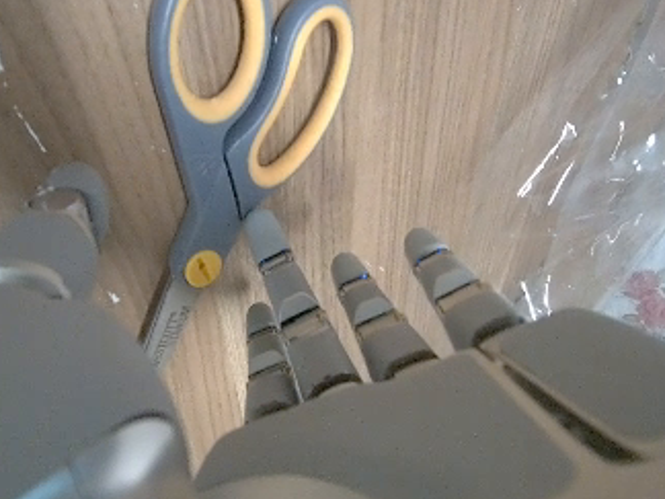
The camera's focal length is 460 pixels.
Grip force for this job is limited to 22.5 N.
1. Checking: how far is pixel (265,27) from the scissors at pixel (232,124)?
3.2 cm
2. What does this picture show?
A grey robotic hand reaches over a wood-grain surface where a pair of scissors with grey and yellow-orange handles lies, with clear plastic off to the right.
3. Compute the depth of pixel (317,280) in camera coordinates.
26.6 cm
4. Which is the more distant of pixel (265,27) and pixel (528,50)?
pixel (528,50)
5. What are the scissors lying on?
A wood-grain surface
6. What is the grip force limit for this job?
22.5 N
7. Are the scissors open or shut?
The scissors are shut.
